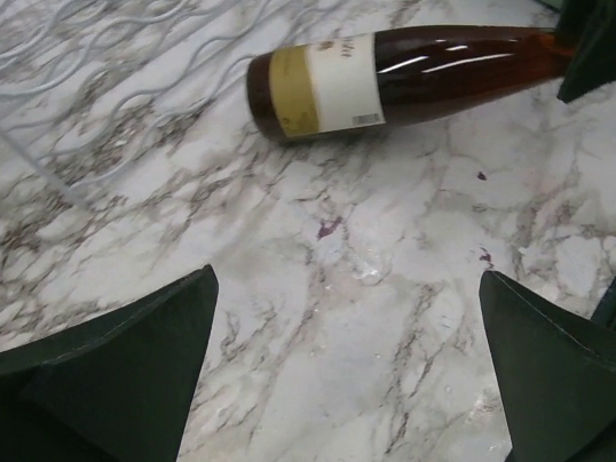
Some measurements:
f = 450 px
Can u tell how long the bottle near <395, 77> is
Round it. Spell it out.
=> Twenty-four centimetres.
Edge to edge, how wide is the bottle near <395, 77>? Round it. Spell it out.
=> Seven centimetres.
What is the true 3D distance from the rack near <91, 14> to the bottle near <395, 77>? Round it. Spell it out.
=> Thirty-five centimetres.
